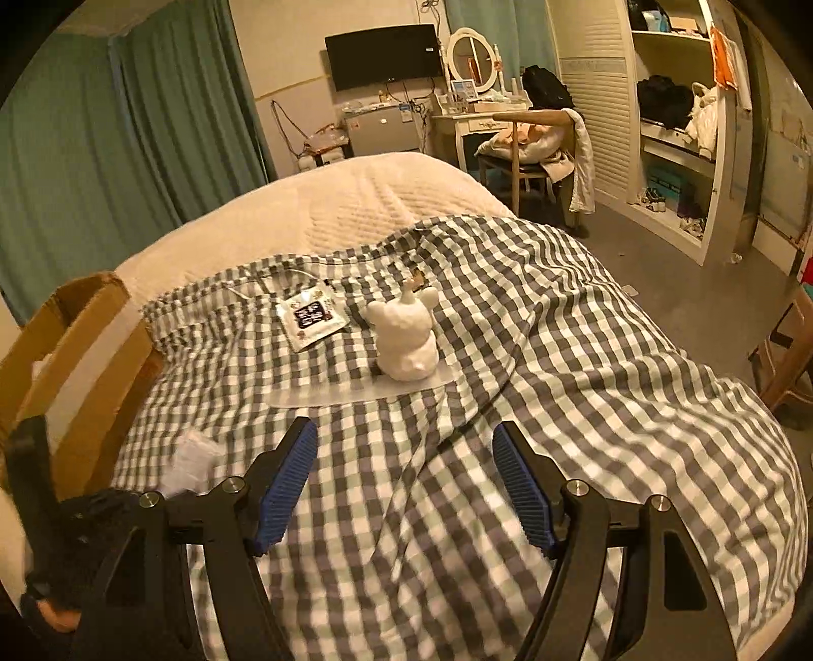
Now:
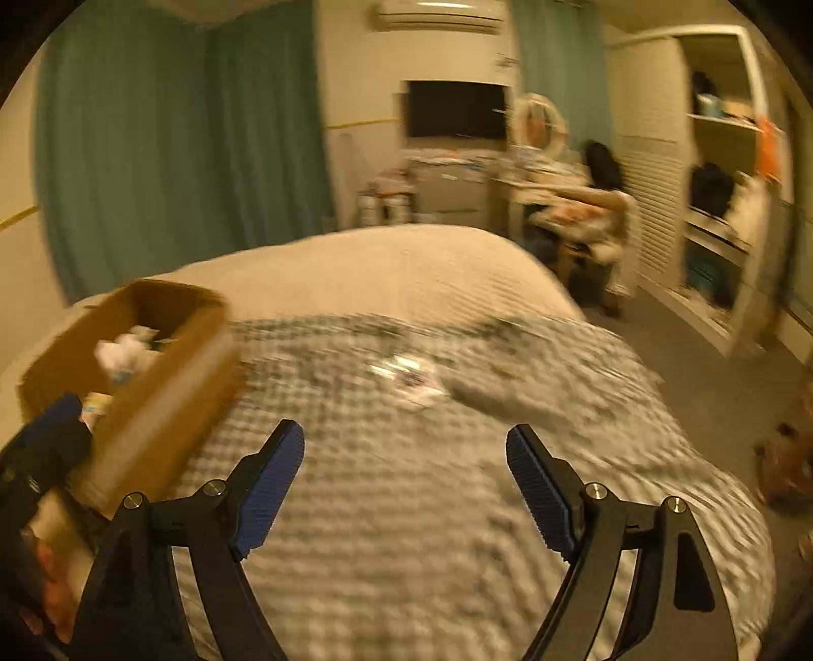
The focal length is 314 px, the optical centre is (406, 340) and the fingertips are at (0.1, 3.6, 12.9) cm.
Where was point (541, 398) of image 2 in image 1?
[466, 308]
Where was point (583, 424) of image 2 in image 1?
[526, 333]
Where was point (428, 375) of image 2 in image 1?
[332, 306]
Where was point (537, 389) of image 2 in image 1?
[460, 298]
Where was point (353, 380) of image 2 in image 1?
[254, 329]
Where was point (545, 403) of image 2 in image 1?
[472, 312]
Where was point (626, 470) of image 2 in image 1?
[592, 385]
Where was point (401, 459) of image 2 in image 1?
[299, 405]
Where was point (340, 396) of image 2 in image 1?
[239, 349]
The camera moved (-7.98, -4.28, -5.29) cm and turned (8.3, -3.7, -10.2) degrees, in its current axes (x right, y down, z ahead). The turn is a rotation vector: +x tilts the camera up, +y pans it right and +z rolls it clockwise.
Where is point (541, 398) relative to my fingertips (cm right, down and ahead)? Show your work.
Same point in image 1: (466, 308)
Lens distortion: too large to triangulate
Estimated depth ≈ 32.5 cm
Right of the camera ≈ 15.2 cm
Down from the camera ≈ 6.5 cm
Offset = (right, down, depth) − fingertips = (15.2, 6.5, 32.5) − (0.1, 3.6, 12.9) = (15.1, 2.9, 19.6) cm
Would the fingertips close on that exact spot? no
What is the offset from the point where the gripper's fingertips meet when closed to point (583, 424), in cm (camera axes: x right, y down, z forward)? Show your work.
Same point in image 1: (526, 333)
Lens distortion: too large to triangulate
Estimated depth ≈ 28.4 cm
Right of the camera ≈ 18.7 cm
Down from the camera ≈ 8.8 cm
Offset = (right, down, depth) − fingertips = (18.7, 8.8, 28.4) − (0.1, 3.6, 12.9) = (18.6, 5.2, 15.5) cm
Would the fingertips close on that exact spot? no
